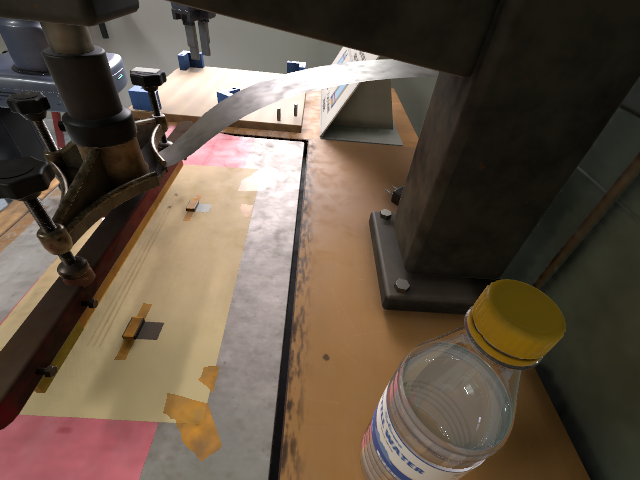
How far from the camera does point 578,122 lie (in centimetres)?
26.5

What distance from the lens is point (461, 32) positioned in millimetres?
236

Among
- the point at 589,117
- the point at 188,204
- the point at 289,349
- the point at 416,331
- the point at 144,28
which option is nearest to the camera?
the point at 589,117

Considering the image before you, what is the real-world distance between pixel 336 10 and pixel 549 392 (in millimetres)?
424

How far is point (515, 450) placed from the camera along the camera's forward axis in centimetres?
28.7

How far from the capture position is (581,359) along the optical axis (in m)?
0.316

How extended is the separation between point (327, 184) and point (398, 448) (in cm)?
45.5

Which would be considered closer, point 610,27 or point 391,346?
point 610,27

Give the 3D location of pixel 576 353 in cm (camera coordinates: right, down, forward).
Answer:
(25.5, 11.3, 32.2)

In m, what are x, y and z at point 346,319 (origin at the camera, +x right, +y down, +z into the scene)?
(0.031, 0.092, 0.374)

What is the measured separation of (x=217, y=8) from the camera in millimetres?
230

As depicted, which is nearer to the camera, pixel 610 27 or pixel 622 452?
pixel 610 27

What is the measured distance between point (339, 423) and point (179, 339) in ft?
0.603

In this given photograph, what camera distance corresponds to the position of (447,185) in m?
0.308

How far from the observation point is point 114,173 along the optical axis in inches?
13.10

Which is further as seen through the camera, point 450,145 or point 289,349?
point 289,349

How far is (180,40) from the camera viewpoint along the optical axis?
5.917 feet

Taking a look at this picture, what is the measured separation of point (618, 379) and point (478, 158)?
0.225m

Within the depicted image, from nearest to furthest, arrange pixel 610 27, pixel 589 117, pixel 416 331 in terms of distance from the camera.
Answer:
pixel 610 27 → pixel 589 117 → pixel 416 331

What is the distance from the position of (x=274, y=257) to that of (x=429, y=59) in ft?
0.963

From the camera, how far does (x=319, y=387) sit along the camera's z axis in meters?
0.314

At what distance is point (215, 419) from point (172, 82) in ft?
2.883

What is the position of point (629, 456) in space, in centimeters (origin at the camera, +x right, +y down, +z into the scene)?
(25.4, 17.7, 26.5)
